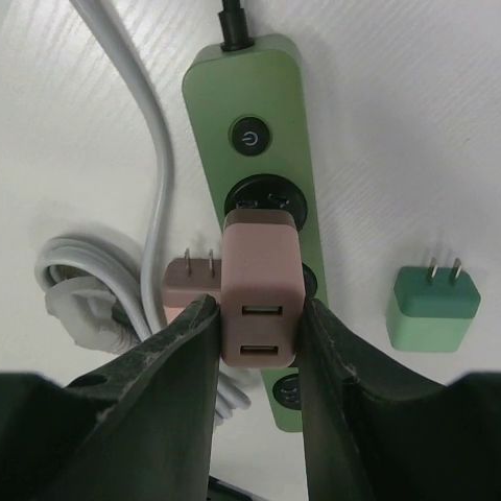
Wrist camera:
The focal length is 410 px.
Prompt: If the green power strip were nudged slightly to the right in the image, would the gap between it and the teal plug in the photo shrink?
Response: yes

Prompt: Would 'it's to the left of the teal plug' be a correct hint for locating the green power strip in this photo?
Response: yes

